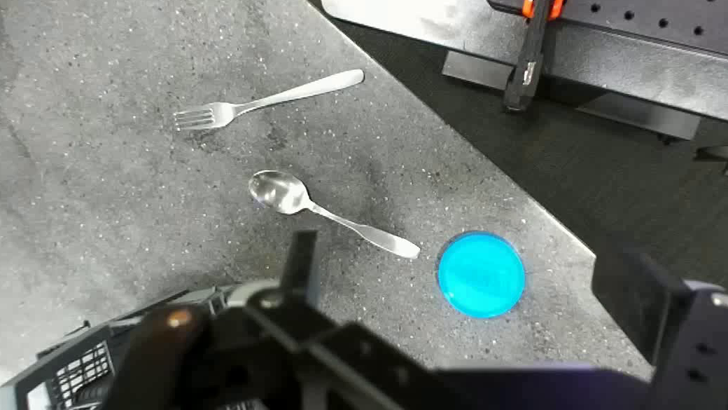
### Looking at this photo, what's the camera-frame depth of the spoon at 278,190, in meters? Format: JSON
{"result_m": 0.474}

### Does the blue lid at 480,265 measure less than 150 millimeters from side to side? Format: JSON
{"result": true}

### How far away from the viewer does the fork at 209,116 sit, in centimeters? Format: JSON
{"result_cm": 49.6}

